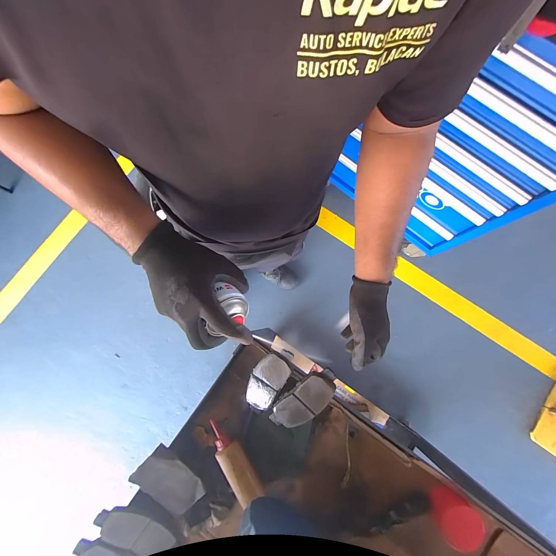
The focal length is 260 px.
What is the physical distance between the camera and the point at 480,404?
4.292ft

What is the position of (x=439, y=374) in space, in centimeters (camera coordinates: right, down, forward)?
(83.0, 49.4, 134.3)

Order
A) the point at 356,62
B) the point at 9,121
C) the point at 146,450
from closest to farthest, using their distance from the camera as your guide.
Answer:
1. the point at 356,62
2. the point at 9,121
3. the point at 146,450

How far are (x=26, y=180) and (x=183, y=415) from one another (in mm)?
1563

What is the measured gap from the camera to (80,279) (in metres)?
1.336

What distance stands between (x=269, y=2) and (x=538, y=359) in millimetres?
1826

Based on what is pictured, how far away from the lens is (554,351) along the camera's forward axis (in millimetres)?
1374

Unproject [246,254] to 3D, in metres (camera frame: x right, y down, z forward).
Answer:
(-0.068, -0.050, 0.554)

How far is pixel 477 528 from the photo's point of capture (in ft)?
1.371

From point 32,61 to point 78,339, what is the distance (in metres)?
1.454

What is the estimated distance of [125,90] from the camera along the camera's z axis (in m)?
0.175

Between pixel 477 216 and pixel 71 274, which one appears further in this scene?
pixel 71 274

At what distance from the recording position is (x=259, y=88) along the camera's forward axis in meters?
0.183

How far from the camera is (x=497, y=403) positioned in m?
1.313

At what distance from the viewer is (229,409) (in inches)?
19.54

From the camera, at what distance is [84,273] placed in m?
1.341

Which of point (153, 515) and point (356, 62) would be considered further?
point (153, 515)

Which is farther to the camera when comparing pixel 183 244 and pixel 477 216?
pixel 477 216

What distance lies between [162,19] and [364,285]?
1.159 ft

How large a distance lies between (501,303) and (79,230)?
238.8cm

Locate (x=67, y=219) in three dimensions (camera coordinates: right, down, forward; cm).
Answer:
(-109.7, -30.3, 136.4)

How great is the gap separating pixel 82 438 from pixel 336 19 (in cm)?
183.2

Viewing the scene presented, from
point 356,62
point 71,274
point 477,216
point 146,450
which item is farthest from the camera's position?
point 71,274
